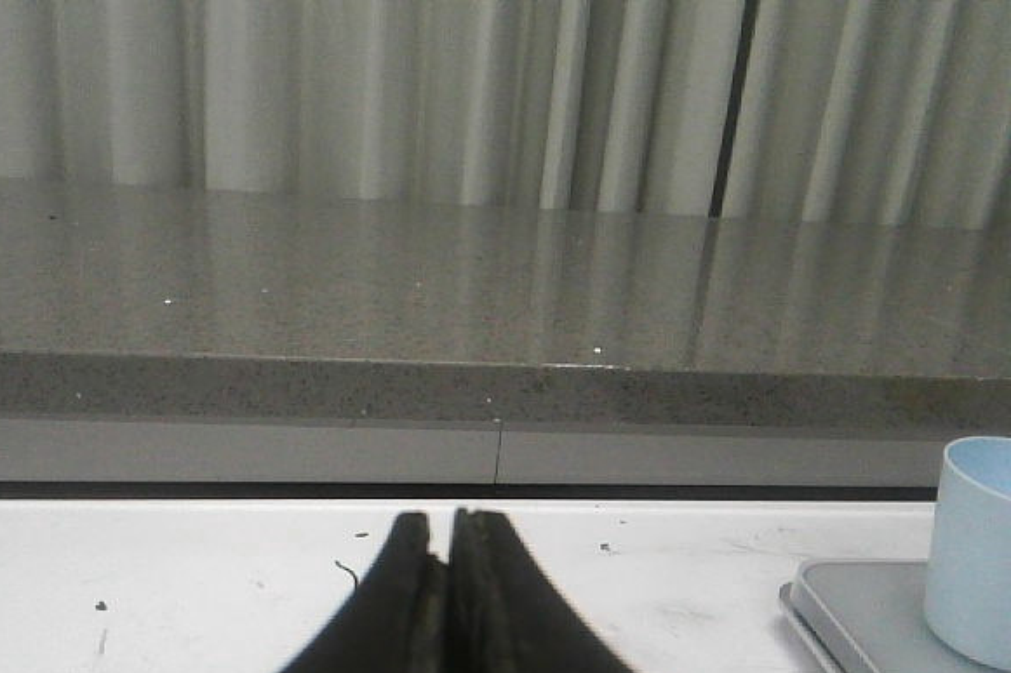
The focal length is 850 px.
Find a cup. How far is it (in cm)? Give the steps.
Location: (970, 548)
Endpoints: (967, 439), (967, 656)
Span in pixels = 656 - 439 = 217 px
Physical span ≈ 9.5 cm
Distance from the camera = focal length × physical span / span in pixels = 850 × 9.5 / 217 = 37.2 cm
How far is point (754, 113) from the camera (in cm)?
108.9
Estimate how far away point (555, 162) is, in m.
1.054
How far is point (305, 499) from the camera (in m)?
0.543
